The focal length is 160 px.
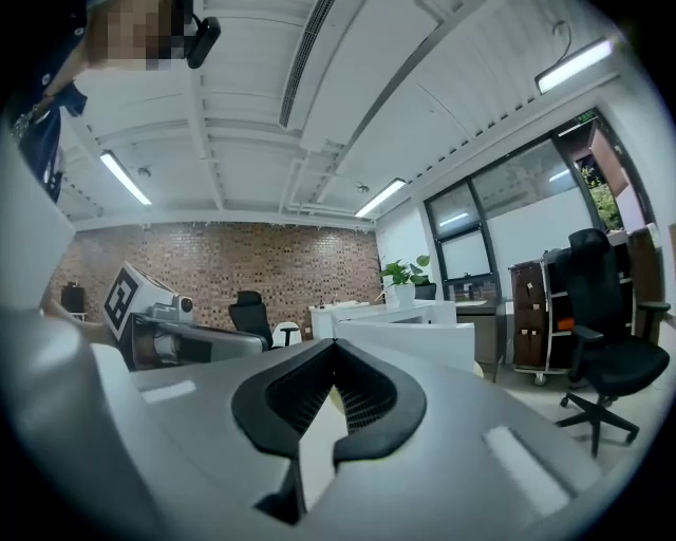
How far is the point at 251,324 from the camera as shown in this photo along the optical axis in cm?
158.1

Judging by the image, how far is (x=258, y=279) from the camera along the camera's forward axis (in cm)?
263.4

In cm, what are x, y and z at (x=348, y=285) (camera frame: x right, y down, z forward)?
(20.9, 39.0, 335.9)

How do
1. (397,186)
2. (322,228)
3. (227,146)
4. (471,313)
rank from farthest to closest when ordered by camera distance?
(322,228), (397,186), (227,146), (471,313)

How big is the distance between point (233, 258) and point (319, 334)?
198.4 centimetres

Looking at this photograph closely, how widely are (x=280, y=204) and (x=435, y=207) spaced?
9.336ft

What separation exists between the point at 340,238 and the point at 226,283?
2428 mm

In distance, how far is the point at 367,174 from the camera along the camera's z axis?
8.039 feet

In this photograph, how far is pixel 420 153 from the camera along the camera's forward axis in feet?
6.45

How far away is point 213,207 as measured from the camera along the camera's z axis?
97.15 inches

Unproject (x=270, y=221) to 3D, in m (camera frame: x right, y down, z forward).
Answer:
(-1.272, -0.873, 2.837)

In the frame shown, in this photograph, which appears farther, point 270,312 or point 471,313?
point 270,312

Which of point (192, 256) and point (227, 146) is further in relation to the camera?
point (192, 256)

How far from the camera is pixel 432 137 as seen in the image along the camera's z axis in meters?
1.65

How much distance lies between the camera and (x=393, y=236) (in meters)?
3.38

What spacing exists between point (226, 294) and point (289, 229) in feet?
5.46

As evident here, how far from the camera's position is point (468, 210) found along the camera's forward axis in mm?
2133

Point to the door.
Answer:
[414,343]
